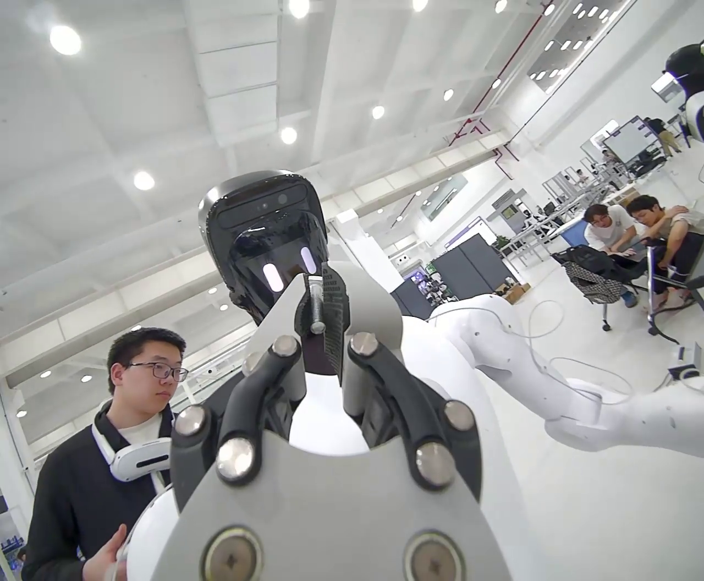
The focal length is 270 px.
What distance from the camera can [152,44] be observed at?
2.577m

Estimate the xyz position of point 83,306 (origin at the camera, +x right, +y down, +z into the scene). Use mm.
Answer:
(-4161, 406, 4247)

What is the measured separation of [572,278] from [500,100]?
259.31 inches

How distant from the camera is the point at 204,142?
3.709m

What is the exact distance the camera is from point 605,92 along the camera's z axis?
433.0 centimetres

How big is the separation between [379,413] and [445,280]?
4.269 metres

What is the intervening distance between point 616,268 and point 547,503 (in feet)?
5.340

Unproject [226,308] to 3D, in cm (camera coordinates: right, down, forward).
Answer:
(-246.2, 59.8, 587.4)

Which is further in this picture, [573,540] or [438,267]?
[438,267]

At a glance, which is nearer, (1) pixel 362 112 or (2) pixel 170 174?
(2) pixel 170 174

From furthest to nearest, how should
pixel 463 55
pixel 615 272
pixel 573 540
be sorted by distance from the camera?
pixel 463 55
pixel 615 272
pixel 573 540

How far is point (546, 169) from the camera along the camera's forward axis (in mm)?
5814

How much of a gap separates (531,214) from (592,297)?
15.159ft

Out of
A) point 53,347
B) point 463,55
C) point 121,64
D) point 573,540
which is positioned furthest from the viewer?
point 463,55

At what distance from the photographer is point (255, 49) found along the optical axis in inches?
122.78

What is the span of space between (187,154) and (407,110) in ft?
13.462

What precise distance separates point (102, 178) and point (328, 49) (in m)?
3.442

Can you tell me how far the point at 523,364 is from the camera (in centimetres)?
41.0

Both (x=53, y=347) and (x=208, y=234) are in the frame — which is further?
(x=53, y=347)

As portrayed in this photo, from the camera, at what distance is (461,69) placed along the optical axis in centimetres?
484.2

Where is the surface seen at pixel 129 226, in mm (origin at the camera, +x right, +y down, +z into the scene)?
(-3204, -843, 4041)

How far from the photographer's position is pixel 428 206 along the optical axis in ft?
22.846

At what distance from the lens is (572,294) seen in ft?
10.078
